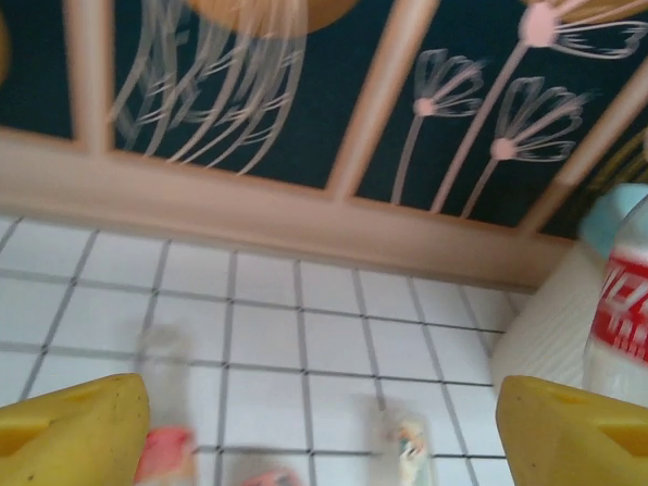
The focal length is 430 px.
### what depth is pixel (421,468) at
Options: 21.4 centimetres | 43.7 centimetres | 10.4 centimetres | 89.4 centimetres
43.7 centimetres

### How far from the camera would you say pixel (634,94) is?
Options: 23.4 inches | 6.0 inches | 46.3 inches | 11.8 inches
23.4 inches

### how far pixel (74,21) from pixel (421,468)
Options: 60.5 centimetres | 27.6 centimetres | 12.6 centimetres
60.5 centimetres

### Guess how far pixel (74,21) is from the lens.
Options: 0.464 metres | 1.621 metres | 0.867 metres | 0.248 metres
0.464 metres

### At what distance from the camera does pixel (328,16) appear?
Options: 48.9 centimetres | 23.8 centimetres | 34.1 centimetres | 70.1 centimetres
48.9 centimetres

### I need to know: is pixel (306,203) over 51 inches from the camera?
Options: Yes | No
No

